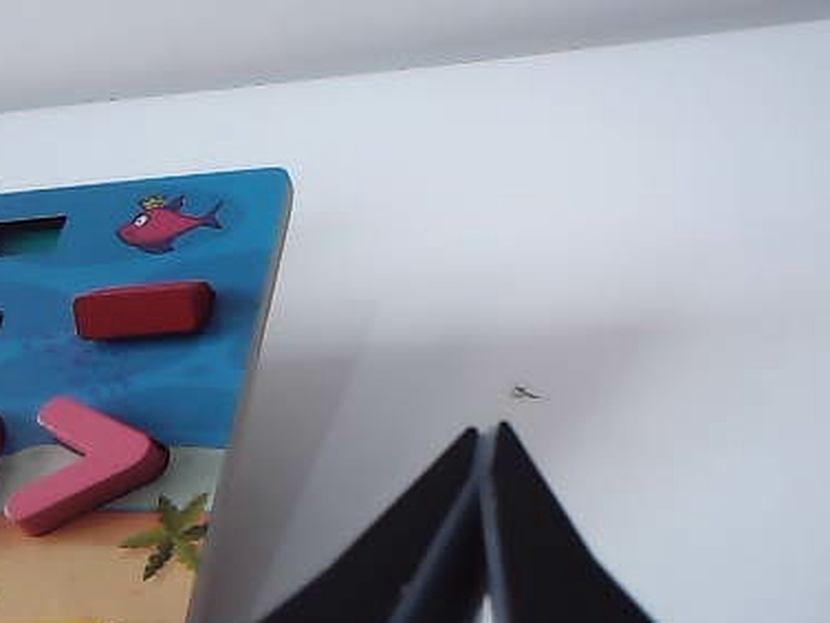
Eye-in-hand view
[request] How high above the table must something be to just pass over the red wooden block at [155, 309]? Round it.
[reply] 0.06 m
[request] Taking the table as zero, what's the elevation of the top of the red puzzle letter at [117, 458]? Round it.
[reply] 0.05 m
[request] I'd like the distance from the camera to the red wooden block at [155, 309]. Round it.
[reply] 0.26 m
